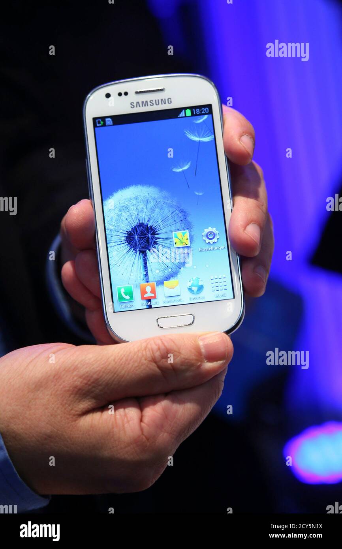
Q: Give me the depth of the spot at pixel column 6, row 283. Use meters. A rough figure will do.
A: That's 0.35 m.
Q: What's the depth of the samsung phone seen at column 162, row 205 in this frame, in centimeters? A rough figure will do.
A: The samsung phone seen at column 162, row 205 sits about 28 cm away.
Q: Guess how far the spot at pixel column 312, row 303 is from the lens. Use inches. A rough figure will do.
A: I'd estimate 14 in.
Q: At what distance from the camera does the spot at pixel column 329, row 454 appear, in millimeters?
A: The spot at pixel column 329, row 454 sits about 353 mm away.
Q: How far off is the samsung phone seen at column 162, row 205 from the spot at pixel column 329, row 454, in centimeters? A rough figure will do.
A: Estimated: 19 cm.
